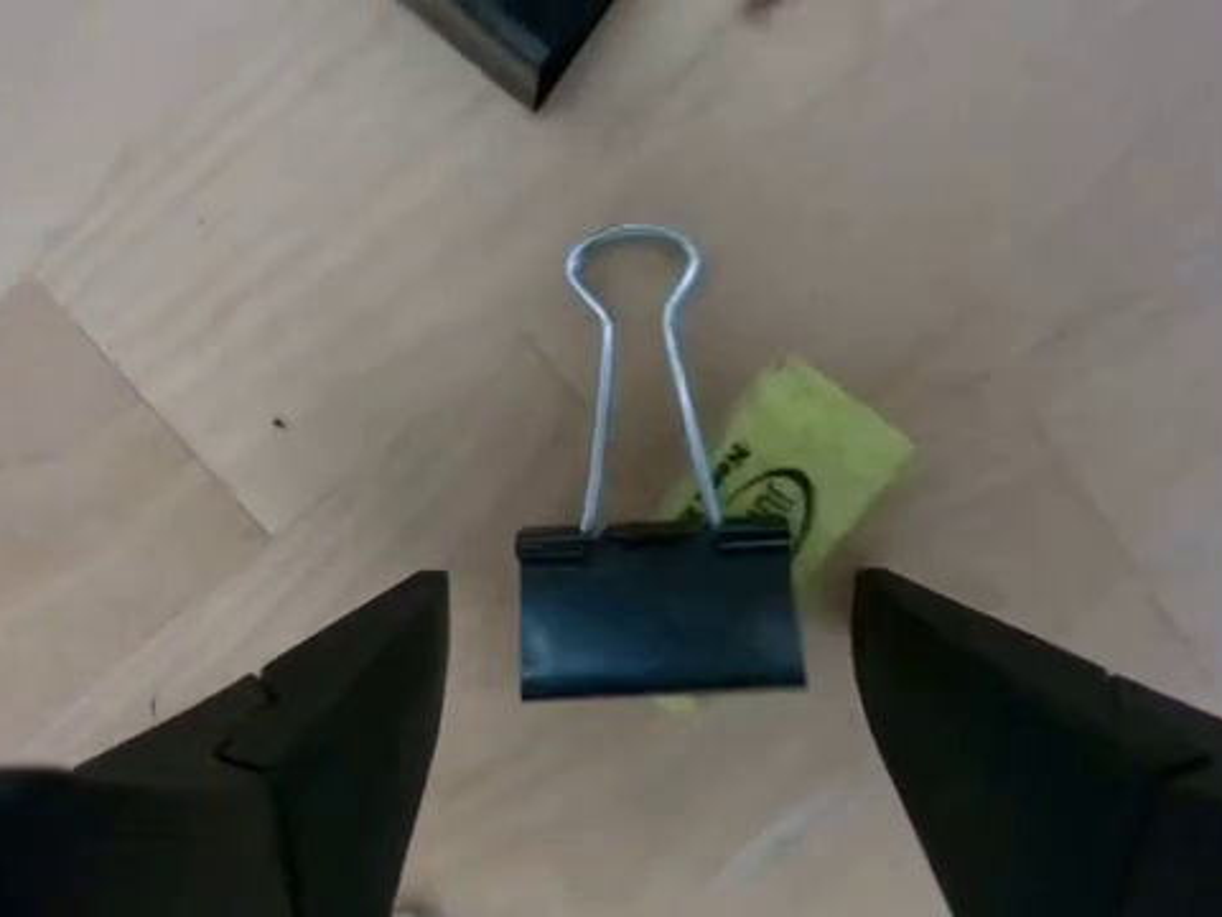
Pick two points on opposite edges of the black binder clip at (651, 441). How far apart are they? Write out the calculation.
Actual size ~ 5.5 cm
Edges: (642, 224), (663, 695)
Size in pixels = sqrt((663 - 642)**2 + (695 - 224)**2) = 471 px
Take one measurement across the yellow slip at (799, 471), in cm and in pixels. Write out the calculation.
Actual size ~ 1.9 cm
Edges: (732, 419), (858, 518)
Size in pixels = sqrt((858 - 732)**2 + (518 - 419)**2) = 160 px
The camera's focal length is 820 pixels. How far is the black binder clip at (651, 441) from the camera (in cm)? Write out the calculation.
Depth = focal length * actual size / size in pixels = 820 * 5.5 / 471 = 9.6 cm
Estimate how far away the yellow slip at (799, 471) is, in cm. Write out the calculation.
Depth = focal length * actual size / size in pixels = 820 * 1.9 / 160 = 9.7 cm
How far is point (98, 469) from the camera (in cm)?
11.2
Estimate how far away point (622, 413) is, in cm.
10.4
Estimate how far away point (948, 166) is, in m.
0.092
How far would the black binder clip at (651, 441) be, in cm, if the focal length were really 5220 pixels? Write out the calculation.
Depth = focal length * actual size / size in pixels = 5220 * 5.5 / 471 = 61.0 cm
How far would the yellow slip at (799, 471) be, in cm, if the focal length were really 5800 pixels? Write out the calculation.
Depth = focal length * actual size / size in pixels = 5800 * 1.9 / 160 = 68.9 cm
